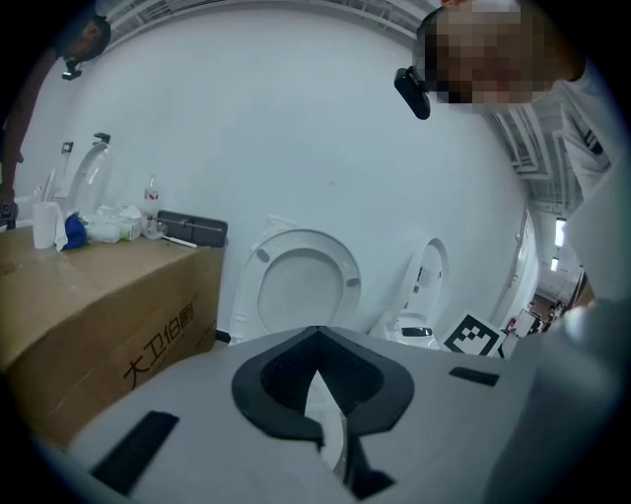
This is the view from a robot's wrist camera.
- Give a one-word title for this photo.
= Workshop
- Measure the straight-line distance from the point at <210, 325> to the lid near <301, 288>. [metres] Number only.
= 0.604
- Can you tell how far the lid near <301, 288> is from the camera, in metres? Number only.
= 0.426
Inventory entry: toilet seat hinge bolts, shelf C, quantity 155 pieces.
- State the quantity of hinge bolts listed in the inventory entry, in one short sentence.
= The entry lists 155 pieces.
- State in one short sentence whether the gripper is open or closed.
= The gripper looks partly open, with a gap between its jaws.
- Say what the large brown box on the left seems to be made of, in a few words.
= Brown cardboard
